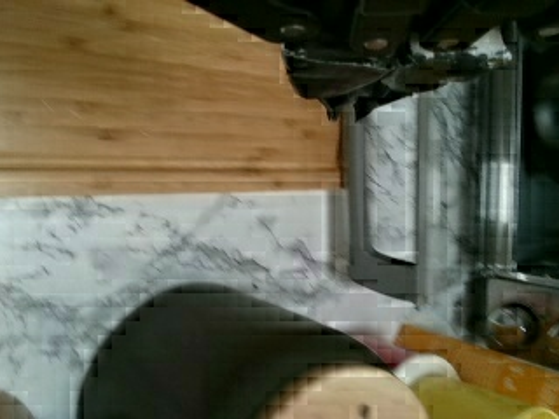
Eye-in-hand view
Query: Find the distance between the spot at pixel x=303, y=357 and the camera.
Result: 263 mm
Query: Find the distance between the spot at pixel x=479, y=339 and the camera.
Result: 563 mm
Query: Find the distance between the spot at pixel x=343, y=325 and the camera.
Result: 475 mm
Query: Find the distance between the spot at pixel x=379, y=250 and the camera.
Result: 498 mm
